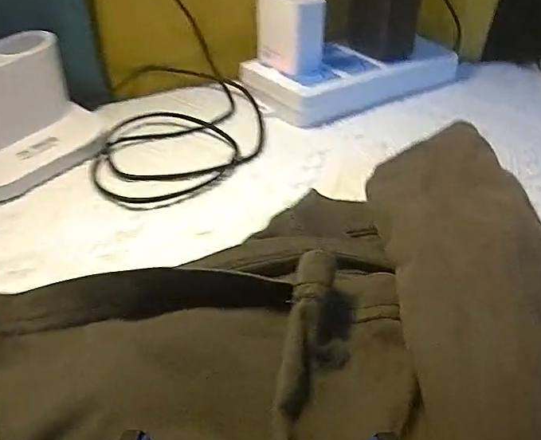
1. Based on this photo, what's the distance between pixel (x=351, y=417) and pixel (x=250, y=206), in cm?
About 13.4 centimetres
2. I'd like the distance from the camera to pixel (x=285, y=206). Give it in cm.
About 26.4 centimetres
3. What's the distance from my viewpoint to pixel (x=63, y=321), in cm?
About 18.4 centimetres
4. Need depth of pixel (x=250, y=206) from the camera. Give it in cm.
About 26.3 centimetres
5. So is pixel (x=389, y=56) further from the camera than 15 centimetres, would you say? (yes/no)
Yes
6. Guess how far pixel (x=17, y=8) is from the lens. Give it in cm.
About 28.0 centimetres
